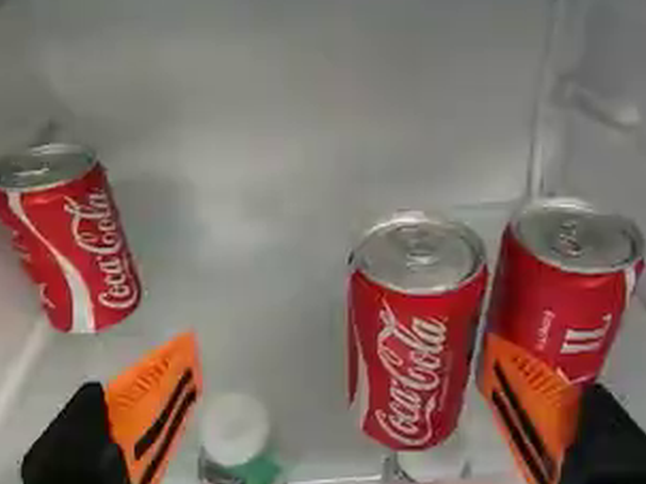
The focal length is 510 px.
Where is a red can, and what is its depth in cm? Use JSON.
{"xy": [412, 335], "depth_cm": 19.9}
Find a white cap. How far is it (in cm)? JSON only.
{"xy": [233, 427], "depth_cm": 30.4}
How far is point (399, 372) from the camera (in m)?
0.21
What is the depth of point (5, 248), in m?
0.29
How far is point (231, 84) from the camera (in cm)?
37.9
